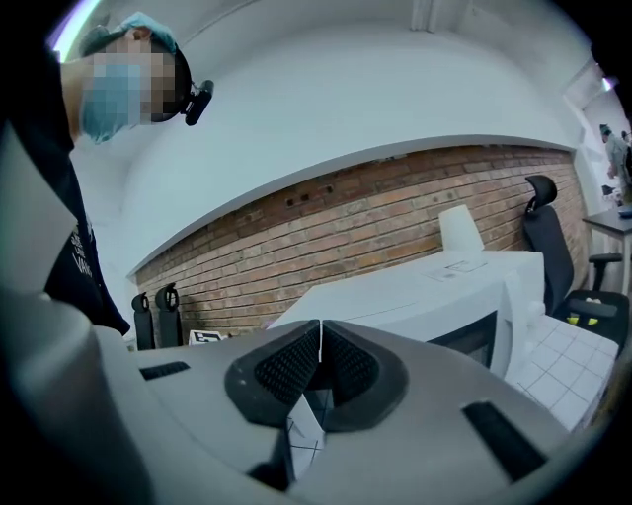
| sensor-to-spot at (268, 234) distance | 0.711 m |
| farther one between the spot at (359, 187) and the spot at (253, 210) | The spot at (253, 210) |
| the spot at (411, 146) distance from viewpoint | 0.490 m |
| depth of the spot at (273, 254) | 0.703 m |
| range to the spot at (306, 205) | 0.672 m |
| camera range to the spot at (249, 196) | 0.625 m |
